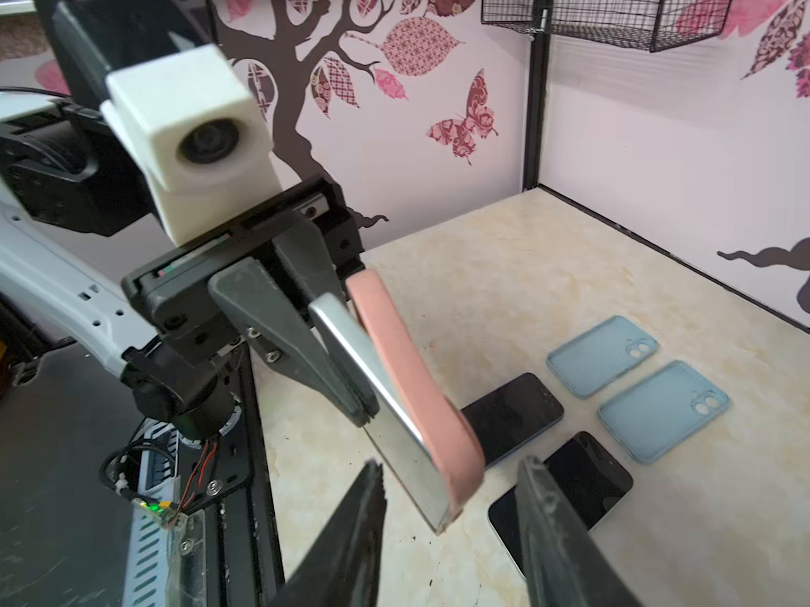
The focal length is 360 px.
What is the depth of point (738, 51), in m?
0.51
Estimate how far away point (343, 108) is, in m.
0.66
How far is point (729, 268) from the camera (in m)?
0.61
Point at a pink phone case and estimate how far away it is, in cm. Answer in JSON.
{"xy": [448, 436], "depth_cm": 8.9}
